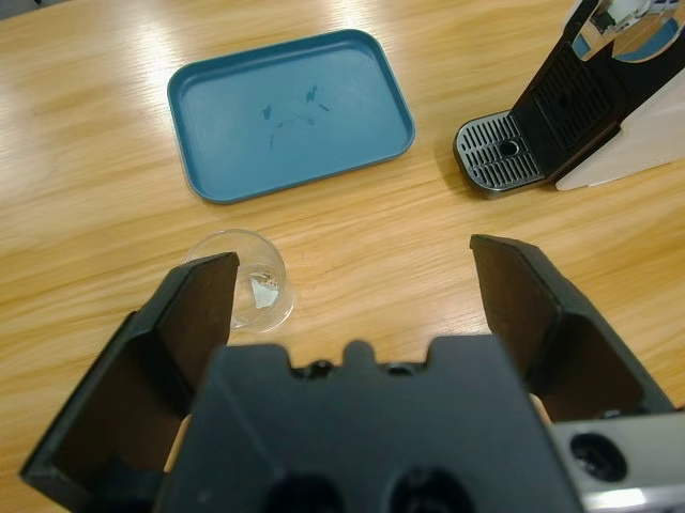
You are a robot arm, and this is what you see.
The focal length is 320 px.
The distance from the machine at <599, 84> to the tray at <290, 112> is 28 cm.
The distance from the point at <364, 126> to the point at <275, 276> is 19 cm.
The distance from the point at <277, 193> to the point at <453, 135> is 20 cm.
